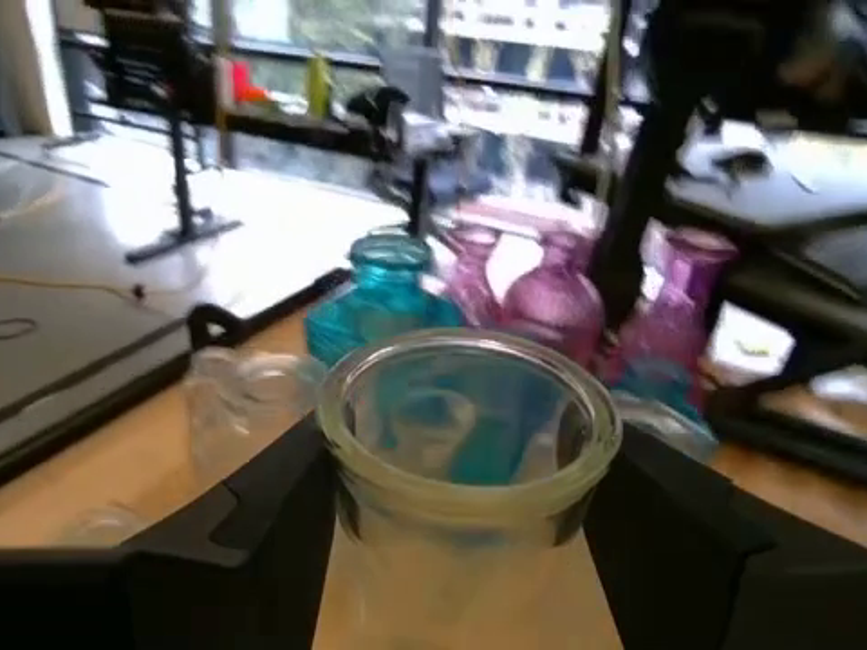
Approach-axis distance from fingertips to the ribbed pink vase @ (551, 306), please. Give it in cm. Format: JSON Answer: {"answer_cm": 21.9}
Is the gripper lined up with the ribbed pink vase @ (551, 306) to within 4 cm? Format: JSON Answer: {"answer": false}
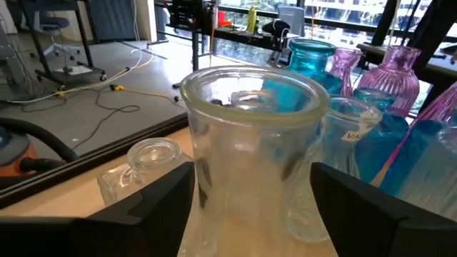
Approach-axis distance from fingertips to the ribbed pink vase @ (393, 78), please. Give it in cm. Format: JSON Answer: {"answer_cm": 16.1}
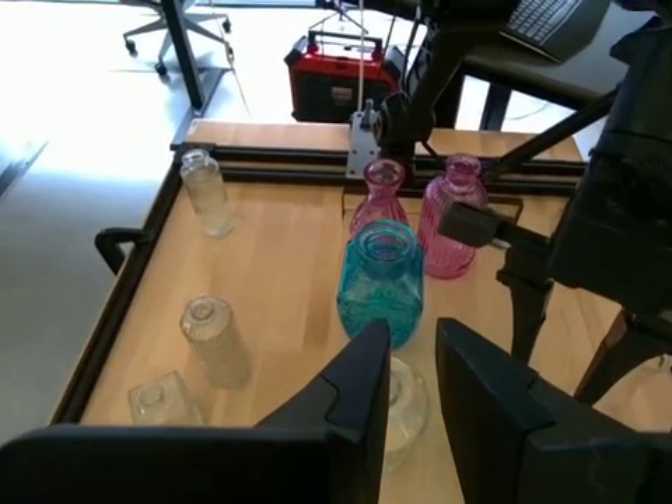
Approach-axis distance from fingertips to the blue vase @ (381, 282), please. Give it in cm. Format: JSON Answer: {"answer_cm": 21.4}
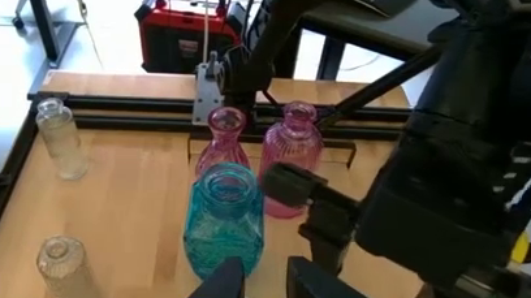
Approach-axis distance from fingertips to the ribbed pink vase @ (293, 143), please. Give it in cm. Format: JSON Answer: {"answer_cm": 31.3}
